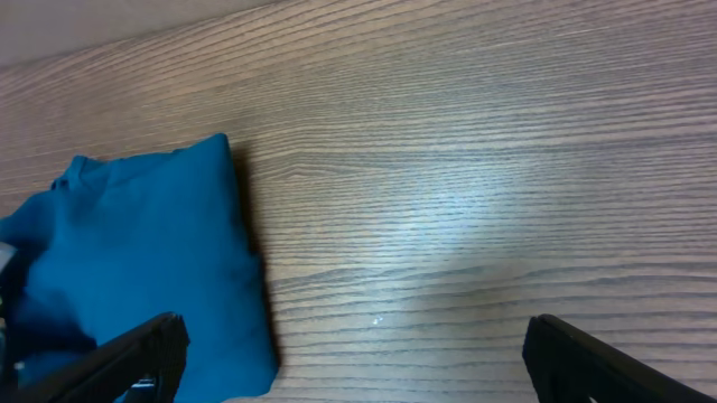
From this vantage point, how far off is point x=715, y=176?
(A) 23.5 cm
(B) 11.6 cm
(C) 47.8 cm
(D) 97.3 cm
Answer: A
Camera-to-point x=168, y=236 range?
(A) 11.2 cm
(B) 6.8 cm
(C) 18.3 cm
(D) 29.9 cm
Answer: D
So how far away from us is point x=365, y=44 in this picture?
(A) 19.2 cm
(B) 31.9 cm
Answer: B
